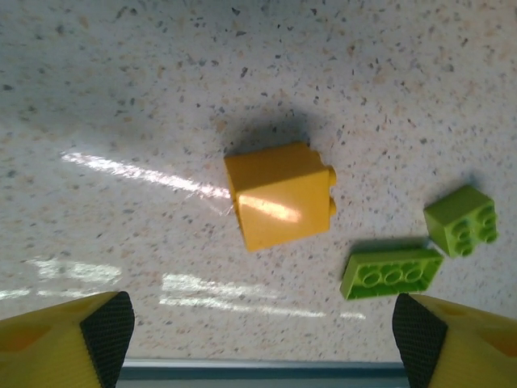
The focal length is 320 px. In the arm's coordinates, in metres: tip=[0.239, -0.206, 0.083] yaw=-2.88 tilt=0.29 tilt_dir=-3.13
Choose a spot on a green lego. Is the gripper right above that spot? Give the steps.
Green lego: pixel (460, 220)
Where the gripper would land: (226, 200)
Offset right in the picture: about 0.132 m
Offset up in the picture: about -0.028 m
Picture right, in the arm's axes = (cos(yaw), sin(yaw)) = (cos(-2.88), sin(-2.88)) = (-0.966, -0.259)
Picture up, in the arm's axes = (-sin(yaw), cos(yaw)) = (0.259, -0.966)
Move = offset right * picture right + offset up * picture up = 0.132 * (-0.966, -0.259) + (-0.028) * (0.259, -0.966) = (-0.135, -0.007) m
New position = tip + move = (0.239, -0.206) + (-0.135, -0.007) = (0.104, -0.213) m
Length of the move = sqrt((-0.135)^2 + (-0.007)^2) = 0.135 m
Lined up (within 0.02 m)? 0.135 >= 0.02, so no
